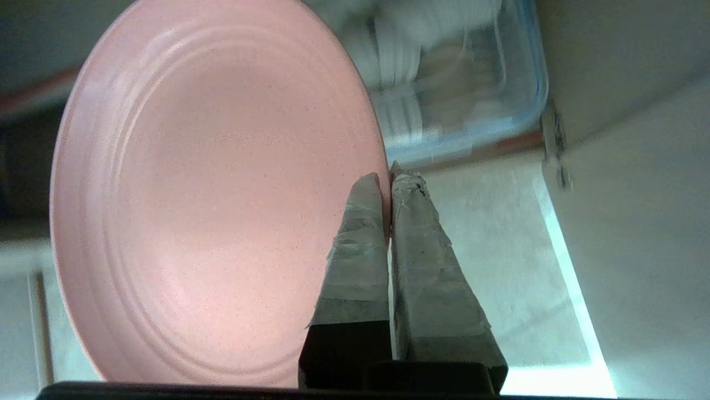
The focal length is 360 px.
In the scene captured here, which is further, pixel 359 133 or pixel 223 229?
pixel 223 229

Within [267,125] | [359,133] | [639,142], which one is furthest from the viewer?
[639,142]

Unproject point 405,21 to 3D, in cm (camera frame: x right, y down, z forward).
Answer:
(5.4, -20.5, 40.0)

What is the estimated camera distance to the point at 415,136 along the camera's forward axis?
15.64 inches

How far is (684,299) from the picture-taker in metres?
0.251

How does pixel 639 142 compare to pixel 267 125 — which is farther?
pixel 639 142

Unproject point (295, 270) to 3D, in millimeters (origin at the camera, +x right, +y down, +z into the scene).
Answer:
(-30, 32, 171)

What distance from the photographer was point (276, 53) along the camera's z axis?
16.0 centimetres

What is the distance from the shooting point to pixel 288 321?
16.9cm

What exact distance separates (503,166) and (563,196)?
0.093 m

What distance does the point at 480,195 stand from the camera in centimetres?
65.3

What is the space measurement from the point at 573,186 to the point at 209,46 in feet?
1.376

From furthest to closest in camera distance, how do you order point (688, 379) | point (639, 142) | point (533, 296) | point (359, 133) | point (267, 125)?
point (533, 296) > point (688, 379) > point (639, 142) > point (267, 125) > point (359, 133)

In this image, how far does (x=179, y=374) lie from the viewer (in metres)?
0.182

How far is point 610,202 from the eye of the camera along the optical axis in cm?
32.7

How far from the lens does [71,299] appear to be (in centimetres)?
18.5

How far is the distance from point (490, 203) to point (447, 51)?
1.051 feet

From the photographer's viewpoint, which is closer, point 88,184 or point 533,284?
point 88,184

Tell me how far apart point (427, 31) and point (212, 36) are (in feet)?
0.981

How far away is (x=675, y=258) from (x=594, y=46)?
0.170 m

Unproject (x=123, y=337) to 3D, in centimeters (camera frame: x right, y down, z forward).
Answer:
(-12.5, 7.2, 18.8)

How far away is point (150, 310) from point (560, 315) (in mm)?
622

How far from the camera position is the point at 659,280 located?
279 millimetres
